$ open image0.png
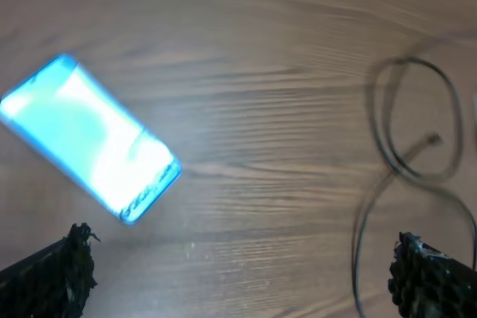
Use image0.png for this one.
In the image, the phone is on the left.
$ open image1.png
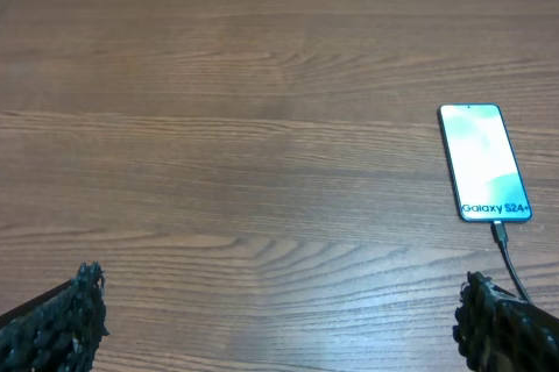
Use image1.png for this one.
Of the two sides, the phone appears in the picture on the right.
